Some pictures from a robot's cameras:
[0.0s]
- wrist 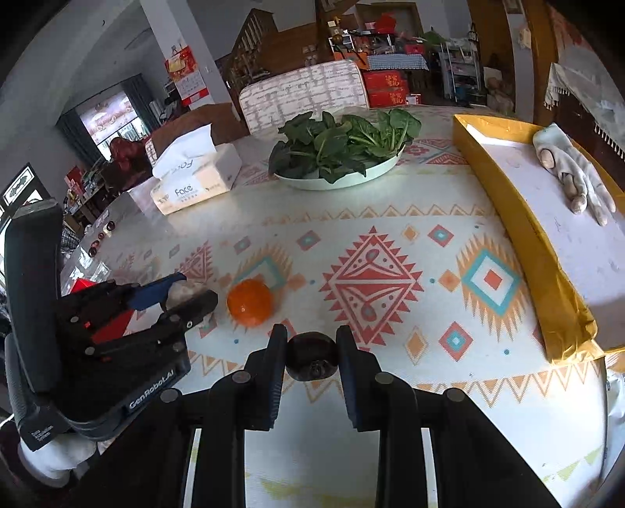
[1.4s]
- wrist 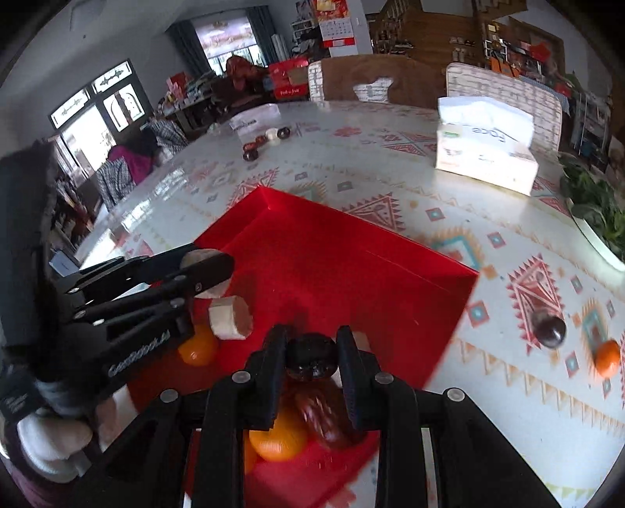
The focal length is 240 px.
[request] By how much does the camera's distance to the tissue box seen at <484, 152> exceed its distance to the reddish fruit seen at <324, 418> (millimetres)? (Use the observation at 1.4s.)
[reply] The extra depth of the tissue box seen at <484, 152> over the reddish fruit seen at <324, 418> is 89 mm.
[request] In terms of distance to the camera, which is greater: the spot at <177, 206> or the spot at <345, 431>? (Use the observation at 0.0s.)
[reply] When the spot at <177, 206> and the spot at <345, 431> are compared by camera distance, the farther is the spot at <177, 206>.
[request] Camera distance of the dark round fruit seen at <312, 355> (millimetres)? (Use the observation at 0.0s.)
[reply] From where the picture was taken, the dark round fruit seen at <312, 355> is about 104 mm away.
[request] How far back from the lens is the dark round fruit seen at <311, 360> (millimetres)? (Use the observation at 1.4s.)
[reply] Relative to the camera, the dark round fruit seen at <311, 360> sits at a depth of 102 mm.
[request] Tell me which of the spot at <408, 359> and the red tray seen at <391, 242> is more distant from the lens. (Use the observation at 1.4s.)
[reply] Between the spot at <408, 359> and the red tray seen at <391, 242>, the more distant from the lens is the red tray seen at <391, 242>.
